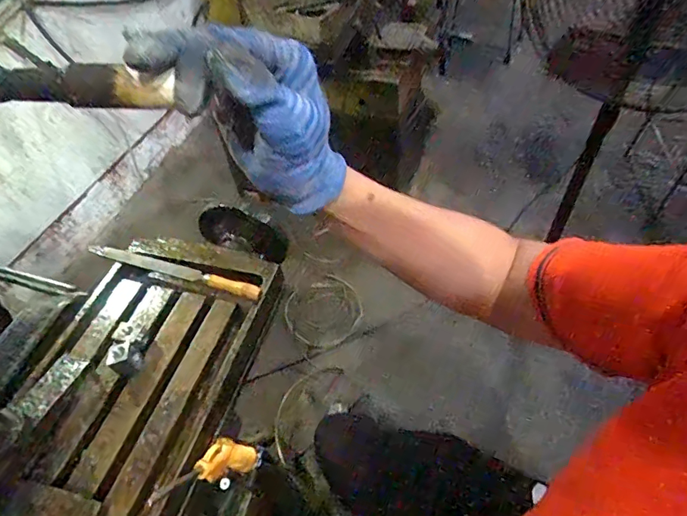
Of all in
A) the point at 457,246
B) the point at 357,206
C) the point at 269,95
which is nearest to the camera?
the point at 269,95

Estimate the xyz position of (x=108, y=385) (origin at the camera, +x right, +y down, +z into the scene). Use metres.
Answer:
(-0.270, 0.147, 0.518)

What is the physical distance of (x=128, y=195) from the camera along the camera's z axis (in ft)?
6.910

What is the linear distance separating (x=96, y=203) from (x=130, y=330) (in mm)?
1596

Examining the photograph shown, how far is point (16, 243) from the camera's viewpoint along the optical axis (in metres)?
1.618

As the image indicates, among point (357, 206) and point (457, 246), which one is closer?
point (357, 206)

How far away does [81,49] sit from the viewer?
1.719 meters

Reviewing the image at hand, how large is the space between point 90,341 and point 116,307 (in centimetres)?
5.4

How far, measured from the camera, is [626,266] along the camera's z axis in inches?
12.50

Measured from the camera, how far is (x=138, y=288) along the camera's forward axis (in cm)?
63.1

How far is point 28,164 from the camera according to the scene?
157.8cm

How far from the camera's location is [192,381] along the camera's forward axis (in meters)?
0.536

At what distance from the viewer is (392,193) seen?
0.334m

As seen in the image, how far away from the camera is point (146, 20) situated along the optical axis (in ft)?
6.570

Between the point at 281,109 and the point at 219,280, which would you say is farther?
the point at 219,280

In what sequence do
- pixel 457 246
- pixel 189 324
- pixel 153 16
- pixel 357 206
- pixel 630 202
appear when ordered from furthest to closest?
pixel 153 16 → pixel 189 324 → pixel 630 202 → pixel 457 246 → pixel 357 206

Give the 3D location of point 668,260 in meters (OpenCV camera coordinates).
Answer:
(0.215, 0.001, 0.298)

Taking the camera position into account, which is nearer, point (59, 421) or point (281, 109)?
point (281, 109)

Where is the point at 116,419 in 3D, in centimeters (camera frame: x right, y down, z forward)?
(-25.3, 18.0, 50.5)

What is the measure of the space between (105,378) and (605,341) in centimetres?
51.2

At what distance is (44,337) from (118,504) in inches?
9.57

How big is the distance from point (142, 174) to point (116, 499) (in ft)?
6.288

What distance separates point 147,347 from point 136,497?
166 millimetres
